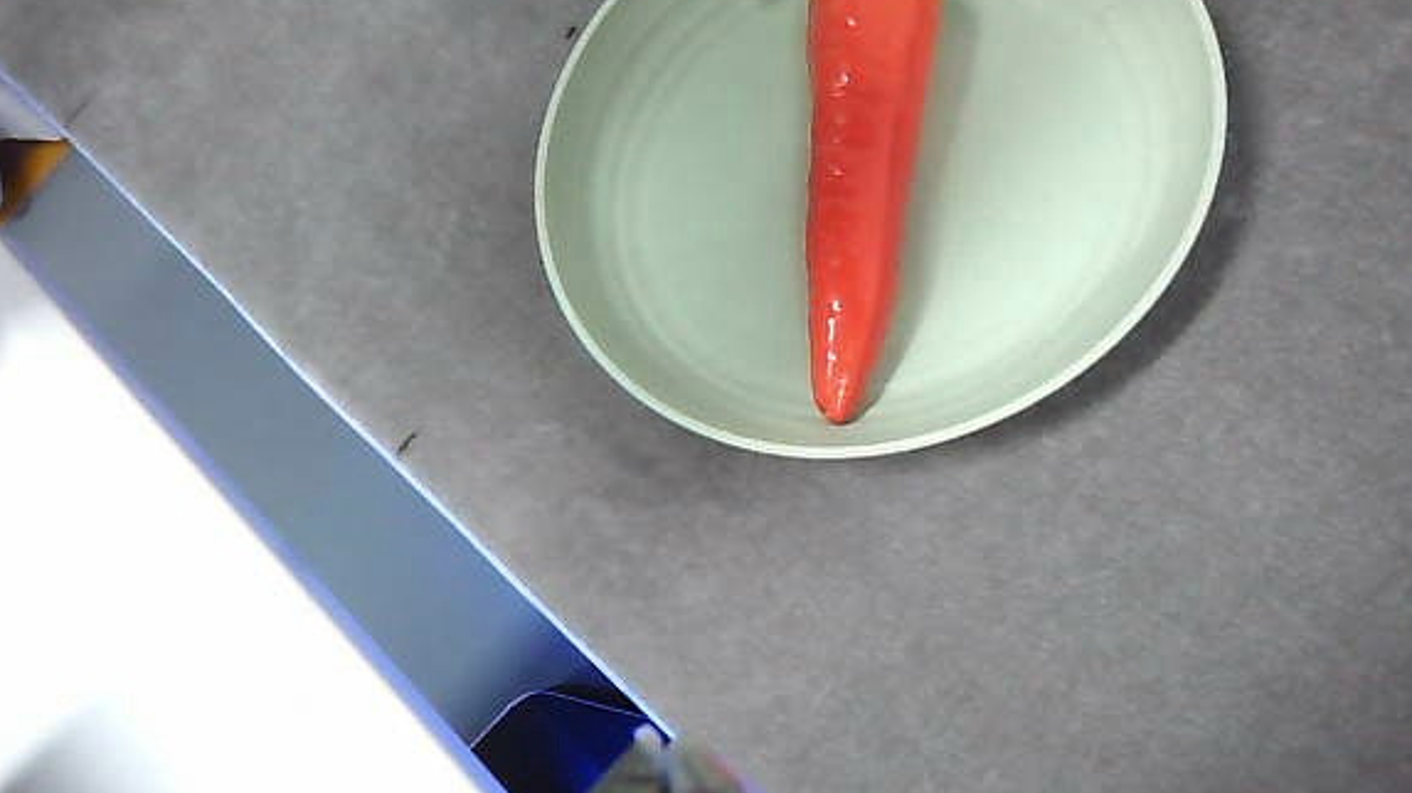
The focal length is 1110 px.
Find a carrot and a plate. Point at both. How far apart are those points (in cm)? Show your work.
Carrot: pixel (876, 13), depth ≈ 31.1 cm
Plate: pixel (1078, 112), depth ≈ 32.8 cm
Difference in the image plane ≈ 6.6 cm
Depth difference = 32.8 − 31.1 = 1.7 cm
Distance = √(difference in the image plane² + depth difference²) = √(6.6² + 1.7²) = 6.8 cm
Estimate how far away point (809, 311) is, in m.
0.326
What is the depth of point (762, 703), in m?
0.316
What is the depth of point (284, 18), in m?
0.425
